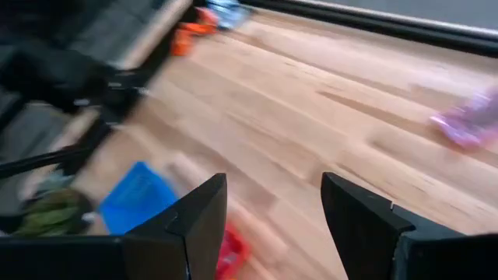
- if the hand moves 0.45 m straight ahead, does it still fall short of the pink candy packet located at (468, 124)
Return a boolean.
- false
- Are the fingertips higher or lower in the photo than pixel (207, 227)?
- higher
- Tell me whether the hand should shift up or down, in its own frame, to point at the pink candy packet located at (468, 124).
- down
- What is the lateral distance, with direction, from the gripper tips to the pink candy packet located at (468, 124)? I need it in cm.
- 25.8 cm right
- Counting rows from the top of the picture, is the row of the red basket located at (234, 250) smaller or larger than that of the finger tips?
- larger
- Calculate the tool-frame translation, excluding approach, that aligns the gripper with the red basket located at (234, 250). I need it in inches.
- 1.5 in left, then 7.9 in down
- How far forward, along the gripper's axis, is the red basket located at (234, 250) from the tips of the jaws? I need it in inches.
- 6.7 in
